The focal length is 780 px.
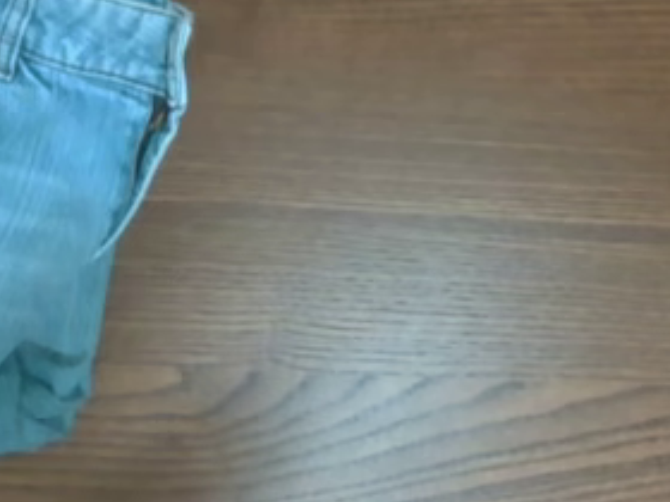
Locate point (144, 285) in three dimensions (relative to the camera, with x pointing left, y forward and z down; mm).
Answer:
(100, 410, 19)

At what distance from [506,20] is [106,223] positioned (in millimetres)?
264

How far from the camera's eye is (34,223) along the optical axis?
0.359 meters

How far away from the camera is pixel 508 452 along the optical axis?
42.0 cm

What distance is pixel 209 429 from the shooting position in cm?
39.9

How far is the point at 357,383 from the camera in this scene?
0.416 m

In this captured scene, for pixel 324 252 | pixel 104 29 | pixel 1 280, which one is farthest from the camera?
pixel 324 252

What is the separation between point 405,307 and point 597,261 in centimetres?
11.8

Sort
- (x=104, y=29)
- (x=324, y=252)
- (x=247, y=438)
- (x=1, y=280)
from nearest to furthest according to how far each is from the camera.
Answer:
(x=1, y=280) < (x=104, y=29) < (x=247, y=438) < (x=324, y=252)

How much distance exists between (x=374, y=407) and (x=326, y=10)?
8.94 inches

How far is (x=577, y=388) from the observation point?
0.434 metres

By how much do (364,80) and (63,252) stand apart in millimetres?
196

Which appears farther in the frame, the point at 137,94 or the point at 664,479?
the point at 664,479

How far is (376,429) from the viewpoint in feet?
1.352

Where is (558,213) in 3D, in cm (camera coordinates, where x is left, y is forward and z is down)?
(-13.0, 45.3, -2.1)

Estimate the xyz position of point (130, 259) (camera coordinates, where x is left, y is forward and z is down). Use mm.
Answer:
(108, 412, 5)

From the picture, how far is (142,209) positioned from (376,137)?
0.136 m

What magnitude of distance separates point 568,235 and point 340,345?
148 mm

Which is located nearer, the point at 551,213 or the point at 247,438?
the point at 247,438

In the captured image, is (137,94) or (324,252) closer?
(137,94)

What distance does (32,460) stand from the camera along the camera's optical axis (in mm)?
383

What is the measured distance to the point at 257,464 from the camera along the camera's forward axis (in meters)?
0.399

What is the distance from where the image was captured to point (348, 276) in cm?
42.7
